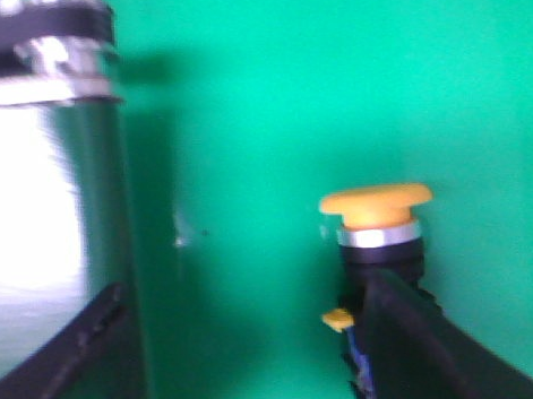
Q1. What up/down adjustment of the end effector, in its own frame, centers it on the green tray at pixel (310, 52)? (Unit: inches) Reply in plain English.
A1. Roughly 1.4 in up.

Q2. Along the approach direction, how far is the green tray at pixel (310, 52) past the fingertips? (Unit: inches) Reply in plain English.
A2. Roughly 5.0 in ahead of the tips.

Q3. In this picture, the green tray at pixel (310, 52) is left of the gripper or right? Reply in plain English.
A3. Right!

